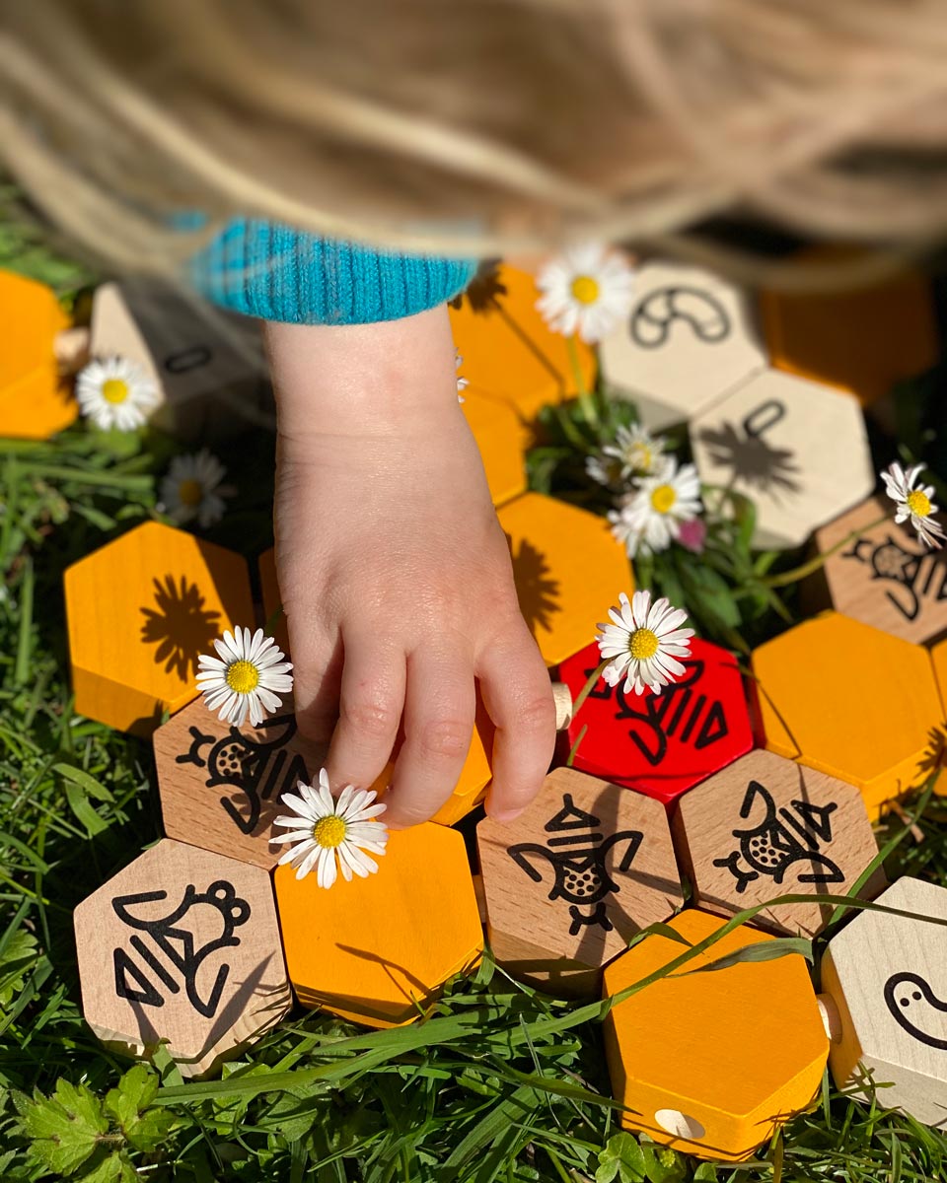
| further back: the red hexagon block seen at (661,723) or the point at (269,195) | The red hexagon block seen at (661,723) |
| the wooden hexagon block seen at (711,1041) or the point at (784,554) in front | The wooden hexagon block seen at (711,1041) |
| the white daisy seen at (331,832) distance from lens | 39.6 cm |
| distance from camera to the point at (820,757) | 43.2 cm |
